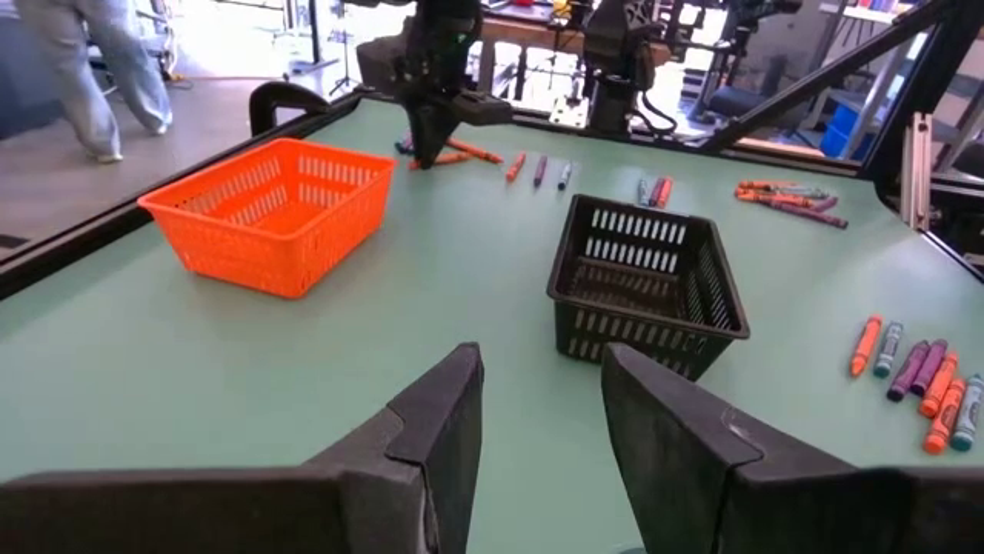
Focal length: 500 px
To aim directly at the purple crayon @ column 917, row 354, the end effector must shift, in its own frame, down.
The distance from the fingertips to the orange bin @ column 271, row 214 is 409 mm.
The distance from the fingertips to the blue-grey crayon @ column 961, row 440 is 358 mm.
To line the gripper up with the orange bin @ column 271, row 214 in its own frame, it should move 216 mm to the left and 42 mm down.
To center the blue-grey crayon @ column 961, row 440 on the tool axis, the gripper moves 283 mm to the right and 147 mm down.
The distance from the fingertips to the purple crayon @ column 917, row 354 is 416 mm.
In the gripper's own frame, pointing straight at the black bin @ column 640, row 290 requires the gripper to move down.
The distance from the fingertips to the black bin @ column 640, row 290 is 333 mm.
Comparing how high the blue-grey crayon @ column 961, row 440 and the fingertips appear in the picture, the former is lower.
